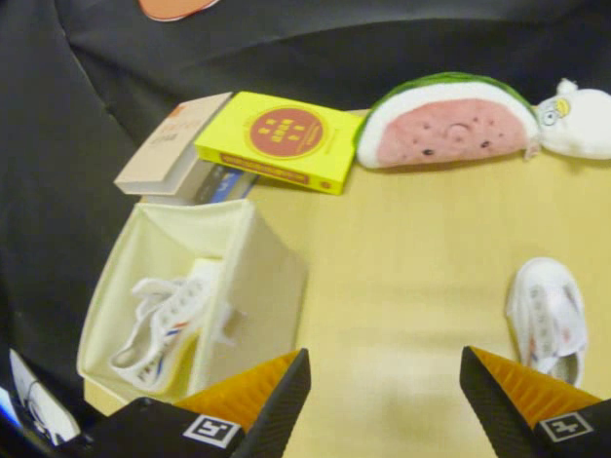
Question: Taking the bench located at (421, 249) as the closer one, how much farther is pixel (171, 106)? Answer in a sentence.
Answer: That's about 42.5 cm.

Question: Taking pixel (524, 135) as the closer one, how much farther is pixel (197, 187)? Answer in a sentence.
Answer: That's about 15.4 cm.

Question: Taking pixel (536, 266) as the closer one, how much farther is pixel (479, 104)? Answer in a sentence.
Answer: That's about 9.3 cm.

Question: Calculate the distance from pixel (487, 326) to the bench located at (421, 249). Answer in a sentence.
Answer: It comes to 14.7 cm.

